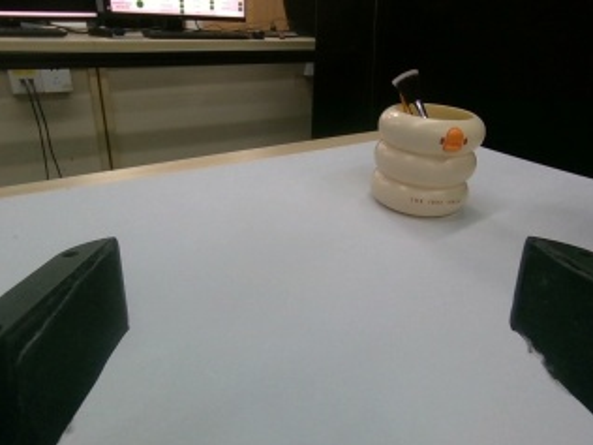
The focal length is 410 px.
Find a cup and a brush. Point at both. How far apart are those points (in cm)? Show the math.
Cup: at (426, 162), depth ≈ 38.6 cm
Brush: at (406, 81), depth ≈ 41.8 cm
Difference across the image ≈ 8.9 cm
Depth difference = 41.8 - 38.6 = 3.2 cm
Straight-line distance = sqrt(difference across the image^2 + depth difference^2) = sqrt(8.9^2 + 3.2^2) = 9.5 cm
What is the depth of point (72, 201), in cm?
41.0
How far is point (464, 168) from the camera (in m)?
0.390
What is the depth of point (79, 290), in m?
0.074
